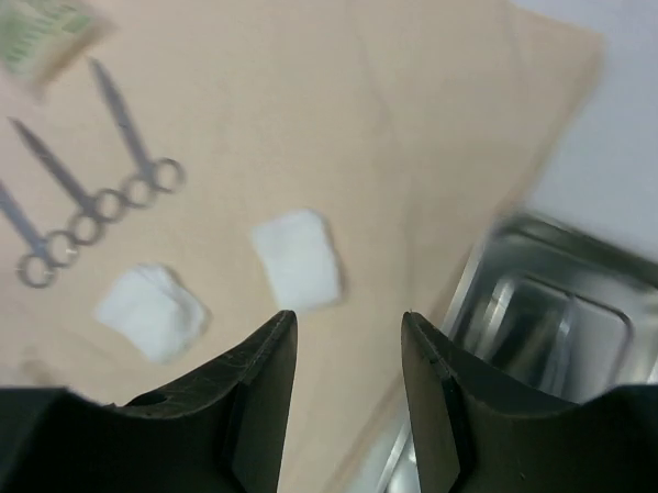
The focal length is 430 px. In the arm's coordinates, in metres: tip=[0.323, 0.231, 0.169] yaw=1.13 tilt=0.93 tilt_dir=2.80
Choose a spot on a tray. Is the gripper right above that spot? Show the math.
Tray: pixel (571, 316)
Spot straight below the gripper: (374, 298)
Error right in the image ~ 0.139 m
Error up in the image ~ -0.012 m
Image right, in the arm's axes = (cos(yaw), sin(yaw)) = (cos(1.13), sin(1.13)) = (0.427, 0.904)
Image up, in the arm's axes = (-sin(yaw), cos(yaw)) = (-0.904, 0.427)
Move = error right * image right + error up * image up = 0.139 * (0.427, 0.904) + (-0.012) * (-0.904, 0.427) = (0.070, 0.121) m
New position = tip + move = (0.323, 0.231) + (0.070, 0.121) = (0.393, 0.352) m
Distance to move = sqrt(0.070**2 + 0.121**2) = 0.140 m
Lined up (within 0.02 m)? 0.140 >= 0.02, so no
